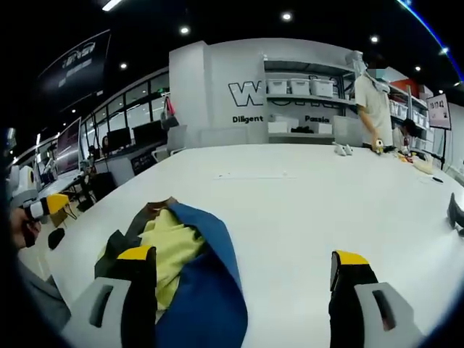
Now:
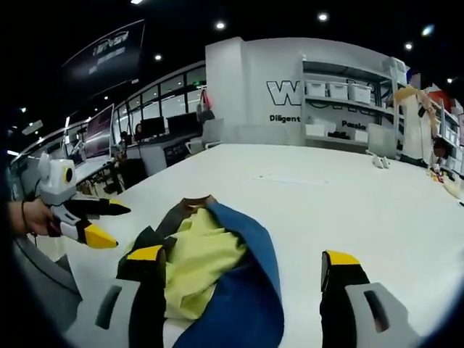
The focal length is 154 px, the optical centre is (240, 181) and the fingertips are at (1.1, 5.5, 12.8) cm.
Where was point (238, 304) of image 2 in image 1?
[200, 294]
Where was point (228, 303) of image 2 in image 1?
[191, 293]
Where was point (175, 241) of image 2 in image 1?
[140, 241]
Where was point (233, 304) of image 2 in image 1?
[196, 293]
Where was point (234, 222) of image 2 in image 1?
[192, 218]
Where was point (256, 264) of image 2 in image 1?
[212, 253]
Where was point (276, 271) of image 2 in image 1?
[234, 259]
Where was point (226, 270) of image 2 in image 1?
[187, 262]
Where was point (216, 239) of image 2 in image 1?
[175, 234]
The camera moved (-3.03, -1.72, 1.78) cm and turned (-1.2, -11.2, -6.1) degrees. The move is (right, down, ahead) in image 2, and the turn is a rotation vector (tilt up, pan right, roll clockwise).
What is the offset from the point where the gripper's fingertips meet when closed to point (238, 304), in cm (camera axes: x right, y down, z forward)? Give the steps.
Same point in image 1: (200, 294)
Lens distortion: too large to triangulate
Depth ≈ 13.9 cm
Right of the camera ≈ -0.3 cm
Down from the camera ≈ 14.8 cm
From the fingertips = (right, down, depth) - fingertips = (-0.3, 14.8, 13.9) - (1.1, 5.5, 12.8) = (-1.4, 9.3, 1.1) cm
Between the fingers? no
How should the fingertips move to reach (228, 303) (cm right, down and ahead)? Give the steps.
Same point in image 1: (191, 293)
Lens distortion: too large to triangulate
Depth ≈ 14.1 cm
Right of the camera ≈ -1.5 cm
Down from the camera ≈ 14.7 cm
From the fingertips = (right, down, depth) - fingertips = (-1.5, 14.7, 14.1) - (1.1, 5.5, 12.8) = (-2.6, 9.2, 1.3) cm
Between the fingers? no
